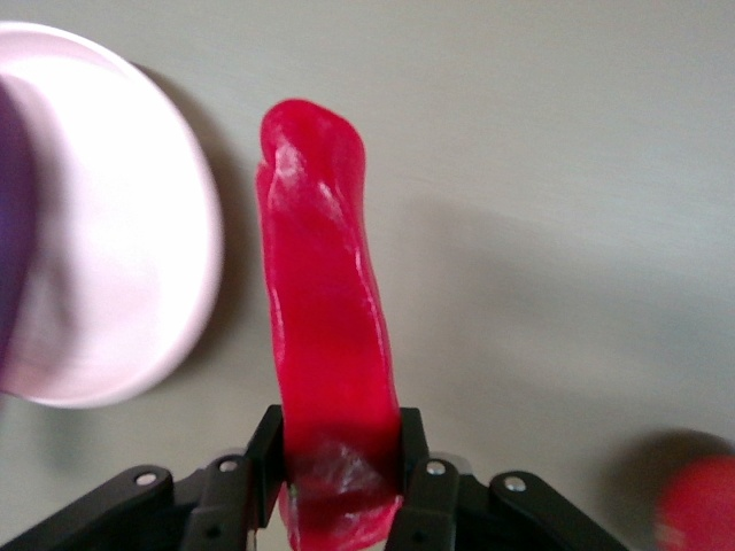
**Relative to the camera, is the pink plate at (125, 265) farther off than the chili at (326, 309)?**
Yes

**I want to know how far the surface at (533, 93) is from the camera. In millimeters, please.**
219 millimeters

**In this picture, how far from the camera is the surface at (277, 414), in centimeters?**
15.1 centimeters

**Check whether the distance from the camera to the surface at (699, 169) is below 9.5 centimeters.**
No

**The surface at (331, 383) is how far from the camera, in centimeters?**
12.2 centimeters

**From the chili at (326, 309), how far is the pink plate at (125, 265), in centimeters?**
18.3 centimeters

